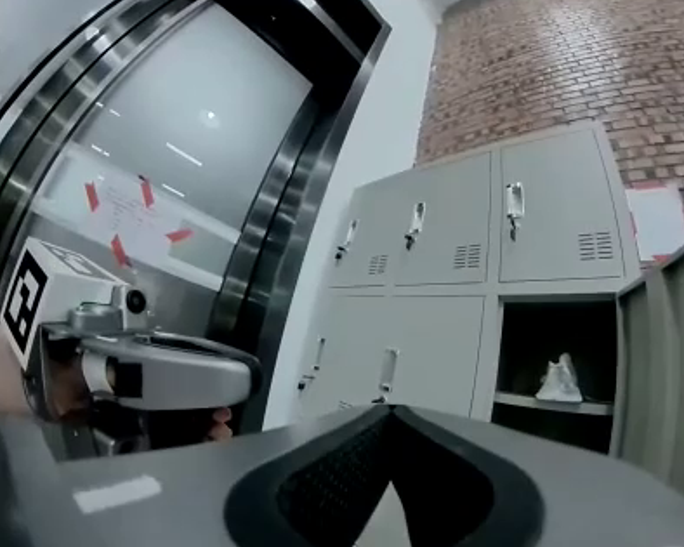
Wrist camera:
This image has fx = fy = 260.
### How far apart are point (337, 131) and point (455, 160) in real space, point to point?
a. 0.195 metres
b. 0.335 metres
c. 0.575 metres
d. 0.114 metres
c.

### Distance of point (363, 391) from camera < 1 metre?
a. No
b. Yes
b.

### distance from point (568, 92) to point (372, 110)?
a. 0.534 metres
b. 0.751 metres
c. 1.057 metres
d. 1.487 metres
c.

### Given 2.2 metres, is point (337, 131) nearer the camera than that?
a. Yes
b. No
a.

